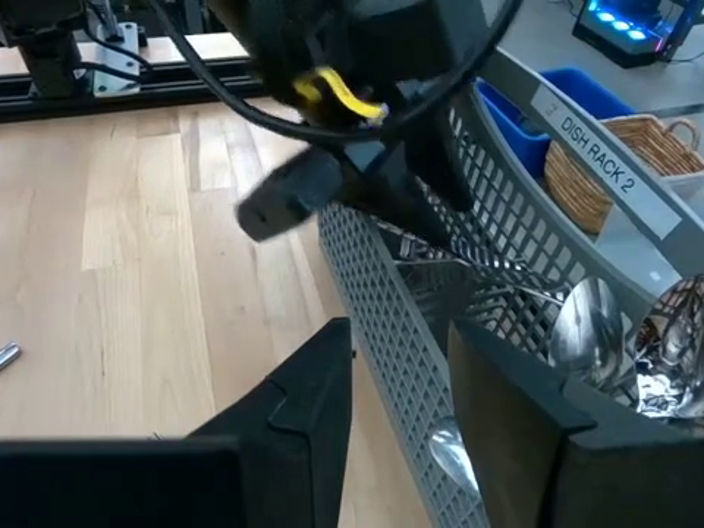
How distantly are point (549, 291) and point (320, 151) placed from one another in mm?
146

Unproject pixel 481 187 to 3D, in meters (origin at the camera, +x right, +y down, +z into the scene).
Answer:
(0.084, -0.050, 0.307)

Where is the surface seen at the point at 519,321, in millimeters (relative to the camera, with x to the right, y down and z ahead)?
(98, 34, 277)

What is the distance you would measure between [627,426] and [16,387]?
38.8 centimetres

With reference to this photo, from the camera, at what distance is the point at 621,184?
0.658ft

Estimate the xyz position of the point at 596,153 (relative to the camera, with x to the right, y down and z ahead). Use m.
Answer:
(0.109, -0.050, 0.211)

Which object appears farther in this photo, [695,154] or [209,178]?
[695,154]

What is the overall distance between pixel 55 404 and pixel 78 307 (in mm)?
83

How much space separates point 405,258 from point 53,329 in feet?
0.90

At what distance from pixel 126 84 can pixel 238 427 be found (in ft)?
2.00

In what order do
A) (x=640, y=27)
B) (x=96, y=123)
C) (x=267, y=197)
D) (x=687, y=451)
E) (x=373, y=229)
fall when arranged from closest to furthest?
1. (x=687, y=451)
2. (x=267, y=197)
3. (x=373, y=229)
4. (x=96, y=123)
5. (x=640, y=27)

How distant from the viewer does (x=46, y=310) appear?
1.234 ft

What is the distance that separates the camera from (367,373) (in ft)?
1.17

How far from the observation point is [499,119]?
182.1 centimetres

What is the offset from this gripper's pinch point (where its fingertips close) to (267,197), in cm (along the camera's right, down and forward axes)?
(-4.9, -4.7, 10.3)

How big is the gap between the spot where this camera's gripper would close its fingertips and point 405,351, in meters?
0.15

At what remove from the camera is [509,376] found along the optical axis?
0.07m

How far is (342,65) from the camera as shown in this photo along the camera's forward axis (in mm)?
232

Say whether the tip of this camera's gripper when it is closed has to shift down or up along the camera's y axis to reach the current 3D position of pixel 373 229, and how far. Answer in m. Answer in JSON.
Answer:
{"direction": "up", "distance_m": 0.038}

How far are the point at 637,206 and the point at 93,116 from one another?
22.60 inches

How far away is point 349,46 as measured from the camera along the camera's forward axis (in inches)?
9.06

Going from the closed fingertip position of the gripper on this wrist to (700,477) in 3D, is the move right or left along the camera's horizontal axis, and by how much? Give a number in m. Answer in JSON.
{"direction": "right", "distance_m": 0.017}

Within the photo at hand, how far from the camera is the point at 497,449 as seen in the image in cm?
7.8

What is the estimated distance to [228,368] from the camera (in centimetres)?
35.3

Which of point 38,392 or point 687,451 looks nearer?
point 687,451

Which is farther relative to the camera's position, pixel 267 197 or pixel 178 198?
pixel 178 198

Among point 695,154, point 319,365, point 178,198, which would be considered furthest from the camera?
point 695,154
